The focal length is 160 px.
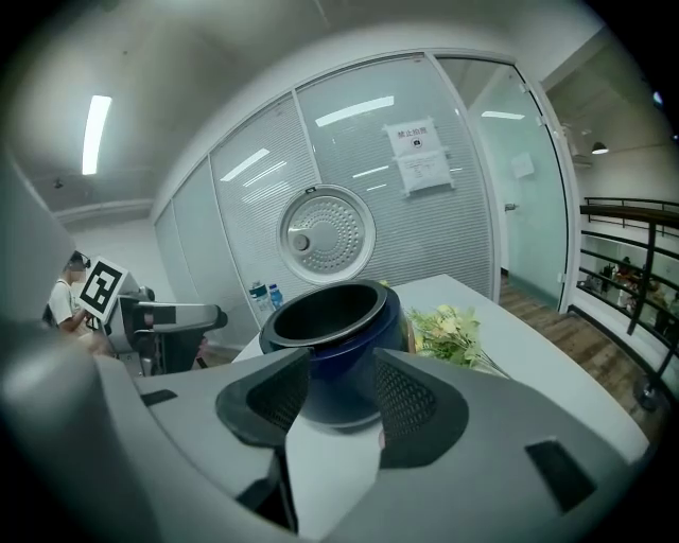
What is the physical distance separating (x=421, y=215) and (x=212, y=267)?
84.39 inches

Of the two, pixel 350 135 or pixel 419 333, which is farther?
pixel 350 135

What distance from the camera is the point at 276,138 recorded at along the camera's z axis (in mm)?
1019

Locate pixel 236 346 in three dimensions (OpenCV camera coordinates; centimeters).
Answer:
(-144.6, 108.0, 194.4)

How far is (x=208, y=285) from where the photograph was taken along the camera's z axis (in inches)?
68.20

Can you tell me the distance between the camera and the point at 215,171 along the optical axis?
4.124 feet

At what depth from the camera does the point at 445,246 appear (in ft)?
3.116

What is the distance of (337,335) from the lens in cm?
19.4

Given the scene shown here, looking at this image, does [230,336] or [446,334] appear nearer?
[446,334]

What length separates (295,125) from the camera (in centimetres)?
95.4

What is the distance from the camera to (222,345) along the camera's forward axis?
6.775ft

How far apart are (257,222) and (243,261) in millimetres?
430

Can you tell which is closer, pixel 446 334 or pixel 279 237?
pixel 446 334

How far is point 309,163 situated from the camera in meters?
1.020

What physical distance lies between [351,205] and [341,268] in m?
0.170

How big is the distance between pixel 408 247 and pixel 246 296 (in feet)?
5.208

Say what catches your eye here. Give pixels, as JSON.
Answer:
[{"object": "cooker", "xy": [333, 335]}]

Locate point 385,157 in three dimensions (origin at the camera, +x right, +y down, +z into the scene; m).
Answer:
(0.312, -0.733, 0.886)
